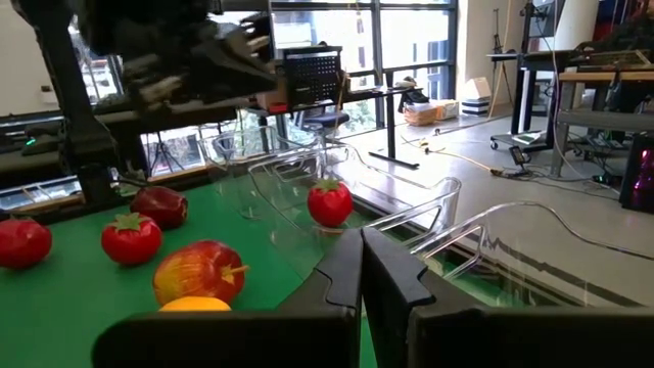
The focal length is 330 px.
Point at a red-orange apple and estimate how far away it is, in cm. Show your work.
Location: (200, 271)
Endpoints: (155, 273), (243, 271)
Span in the image = sqrt((243 - 155)^2 + (273 - 271)^2) = 88 px
Actual span ≈ 8.4 cm
Distance = focal length * actual span / span in the image = 330 * 8.4 / 88 = 31.5 cm
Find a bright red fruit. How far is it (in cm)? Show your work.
Location: (26, 238)
Endpoints: (26, 220), (26, 267)
Span in the image = 267 - 220 = 47 px
Actual span ≈ 6.6 cm
Distance = focal length * actual span / span in the image = 330 * 6.6 / 47 = 46.3 cm
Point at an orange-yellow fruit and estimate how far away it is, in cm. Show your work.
Location: (189, 303)
Endpoints: (166, 304), (226, 304)
Span in the image = 226 - 166 = 60 px
Actual span ≈ 5.1 cm
Distance = focal length * actual span / span in the image = 330 * 5.1 / 60 = 28.0 cm
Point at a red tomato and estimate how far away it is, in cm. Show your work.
Location: (133, 234)
Endpoints: (115, 222), (151, 258)
Span in the image = sqrt((151 - 115)^2 + (258 - 222)^2) = 51 px
Actual span ≈ 6.6 cm
Distance = focal length * actual span / span in the image = 330 * 6.6 / 51 = 42.7 cm
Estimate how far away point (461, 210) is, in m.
2.407
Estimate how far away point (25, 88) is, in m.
2.355
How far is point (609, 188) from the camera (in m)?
2.524
